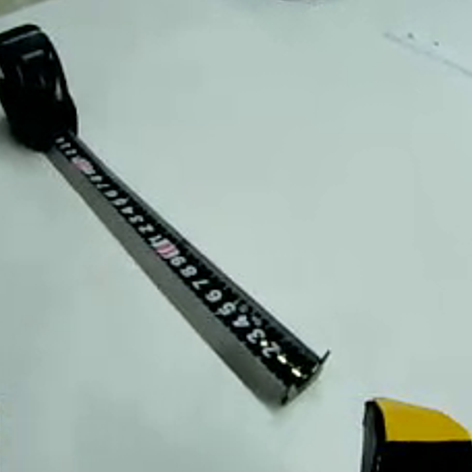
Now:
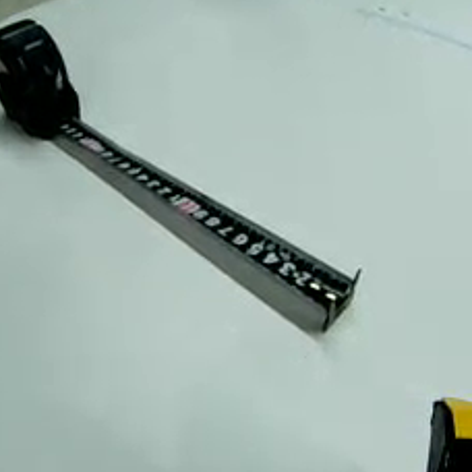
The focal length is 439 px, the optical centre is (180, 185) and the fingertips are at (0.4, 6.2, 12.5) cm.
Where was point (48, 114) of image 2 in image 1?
[43, 127]
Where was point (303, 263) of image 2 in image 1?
[273, 332]
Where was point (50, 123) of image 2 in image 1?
[45, 135]
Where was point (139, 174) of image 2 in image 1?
[124, 206]
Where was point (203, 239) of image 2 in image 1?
[176, 288]
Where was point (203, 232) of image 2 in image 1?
[177, 282]
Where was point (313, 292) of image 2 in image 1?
[278, 366]
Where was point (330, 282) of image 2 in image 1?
[297, 357]
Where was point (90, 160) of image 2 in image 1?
[79, 182]
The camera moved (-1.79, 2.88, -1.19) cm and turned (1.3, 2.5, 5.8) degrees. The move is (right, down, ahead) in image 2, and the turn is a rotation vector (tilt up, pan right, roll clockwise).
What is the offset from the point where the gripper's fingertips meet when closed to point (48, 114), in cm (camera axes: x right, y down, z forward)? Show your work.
Match in image 1: (43, 127)
Lens distortion: small
Without the rotation = (43, 127) rotated by (-1.3, -2.5, -5.8) degrees = (17, 152)
Shift in y = 152 − 114 = 38 px
Pixels from centre = 152 − 185 = -33 px
Depth = (focal length × move down − pixels from centre × move ahead) / shift = (439 × 2.88 − (-33) × (-1.19)) / 38 = (1264.32 − 39.27) / 38 = 1225.05 / 38 = 32.2 cm
Right of the camera ≈ -10.0 cm
Down from the camera ≈ -5.4 cm
Offset = (right, down, depth) − fingertips = (-10.0, -5.4, 32.2) − (0.4, 6.2, 12.5) = (-10.4, -11.6, 19.7) cm
Would the fingertips close on that exact spot? no
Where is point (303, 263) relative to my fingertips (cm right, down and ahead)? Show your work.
Match in image 1: (273, 332)
Lens distortion: large, but it mostly cancels out here
Without the rotation = (273, 332) rotated by (-1.3, -2.5, -5.8) degrees = (269, 333)
Shift in y = 333 − 263 = 70 px
Pixels from centre = 333 − 185 = 148 px
Depth = (focal length × move down − pixels from centre × move ahead) / shift = (439 × 2.88 − 148 × (-1.19)) / 70 = (1264.32 − (-176.12)) / 70 = 1440.44 / 70 = 20.6 cm
Right of the camera ≈ 6.0 cm
Down from the camera ≈ 3.8 cm
Offset = (right, down, depth) − fingertips = (6.0, 3.8, 20.6) − (0.4, 6.2, 12.5) = (5.6, -2.4, 8.1) cm
Would the fingertips close on that exact spot? no
